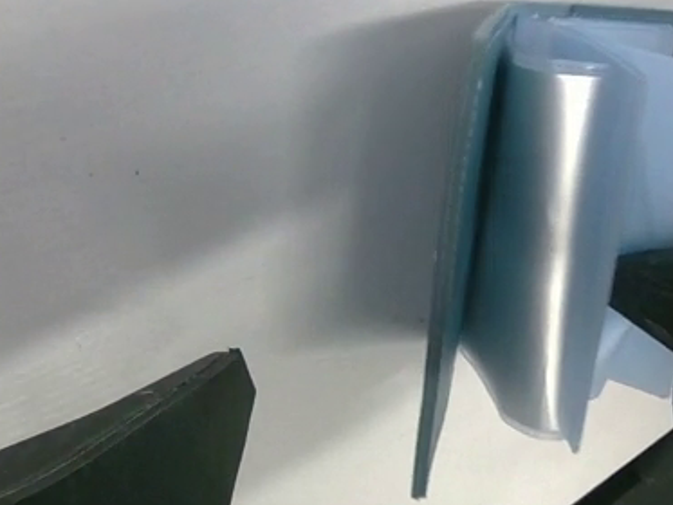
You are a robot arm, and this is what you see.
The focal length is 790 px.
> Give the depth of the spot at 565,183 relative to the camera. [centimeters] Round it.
Approximately 17 centimeters
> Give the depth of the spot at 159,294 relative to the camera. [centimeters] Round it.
Approximately 19 centimeters
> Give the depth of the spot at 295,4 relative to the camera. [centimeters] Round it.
Approximately 19 centimeters
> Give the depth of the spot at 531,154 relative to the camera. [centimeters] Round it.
Approximately 17 centimeters
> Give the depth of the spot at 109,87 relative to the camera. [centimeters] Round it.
Approximately 17 centimeters
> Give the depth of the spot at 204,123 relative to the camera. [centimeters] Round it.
Approximately 18 centimeters
